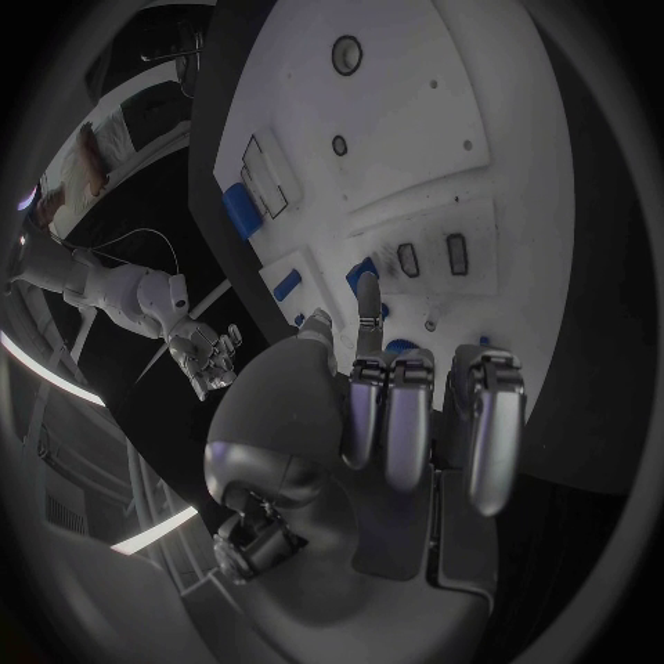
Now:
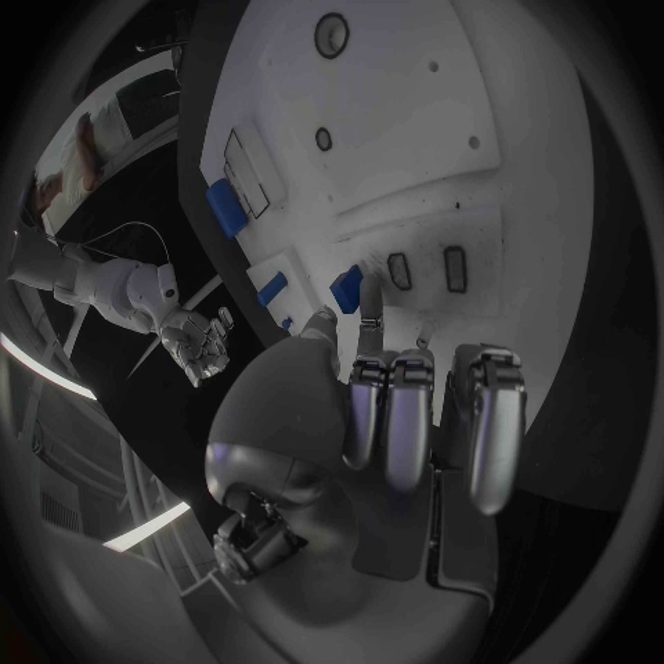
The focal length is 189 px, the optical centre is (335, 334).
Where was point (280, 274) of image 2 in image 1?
[294, 271]
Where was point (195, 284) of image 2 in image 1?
[203, 289]
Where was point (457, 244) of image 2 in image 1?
[458, 231]
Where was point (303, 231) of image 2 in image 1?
[318, 229]
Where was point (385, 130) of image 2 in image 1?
[393, 138]
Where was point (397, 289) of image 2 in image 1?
[406, 277]
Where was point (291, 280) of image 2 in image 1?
[305, 276]
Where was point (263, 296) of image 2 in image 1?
[276, 295]
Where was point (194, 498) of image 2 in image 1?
[201, 503]
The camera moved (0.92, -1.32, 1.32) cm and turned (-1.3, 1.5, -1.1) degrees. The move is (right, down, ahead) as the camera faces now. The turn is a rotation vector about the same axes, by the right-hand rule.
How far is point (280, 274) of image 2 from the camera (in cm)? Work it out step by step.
In image 1: (294, 271)
Lens distortion: too large to triangulate
Depth ≈ 21.6 cm
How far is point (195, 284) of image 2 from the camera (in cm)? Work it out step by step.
In image 1: (203, 289)
Lens distortion: too large to triangulate
Depth ≈ 111.4 cm
